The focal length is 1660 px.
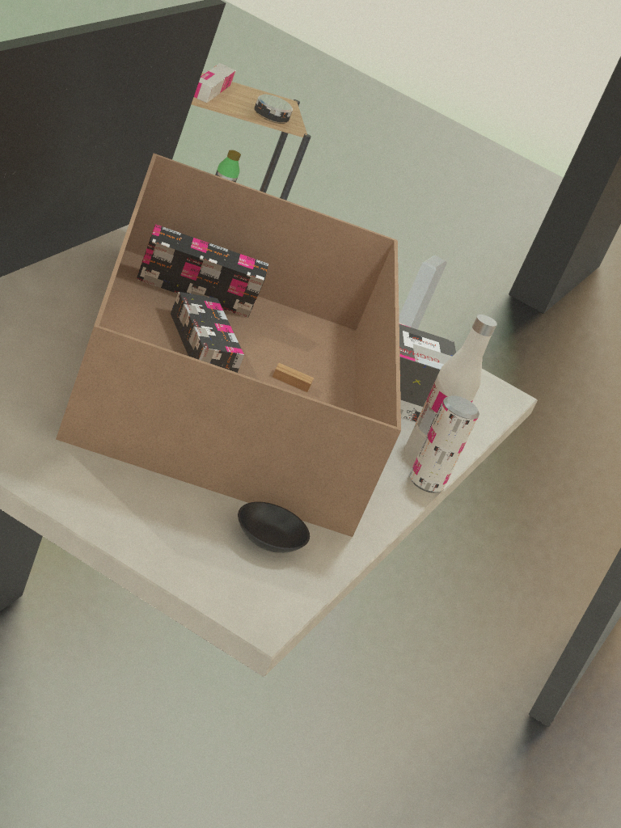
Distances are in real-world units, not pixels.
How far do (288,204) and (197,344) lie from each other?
0.33 meters

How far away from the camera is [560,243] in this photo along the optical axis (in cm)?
541.1

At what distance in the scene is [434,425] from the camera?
2.28 metres

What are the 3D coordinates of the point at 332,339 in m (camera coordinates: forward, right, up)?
(2.611, 0.035, 0.117)

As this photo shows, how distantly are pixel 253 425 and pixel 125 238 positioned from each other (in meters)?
0.36

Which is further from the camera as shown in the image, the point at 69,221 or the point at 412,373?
the point at 69,221

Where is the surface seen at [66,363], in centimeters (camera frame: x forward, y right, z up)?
(226.4, -33.2, 6.9)

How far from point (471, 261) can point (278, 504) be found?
143.89 inches

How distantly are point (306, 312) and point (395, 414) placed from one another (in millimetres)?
581

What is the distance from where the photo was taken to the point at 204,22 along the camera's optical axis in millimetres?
2695

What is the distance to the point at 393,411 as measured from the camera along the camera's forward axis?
2.13 metres

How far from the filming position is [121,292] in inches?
98.05

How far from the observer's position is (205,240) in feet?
8.54

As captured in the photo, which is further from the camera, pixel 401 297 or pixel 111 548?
pixel 401 297

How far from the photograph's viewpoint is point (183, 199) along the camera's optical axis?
2.57m

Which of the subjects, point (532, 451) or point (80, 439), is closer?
point (80, 439)

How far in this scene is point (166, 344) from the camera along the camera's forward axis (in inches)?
94.56
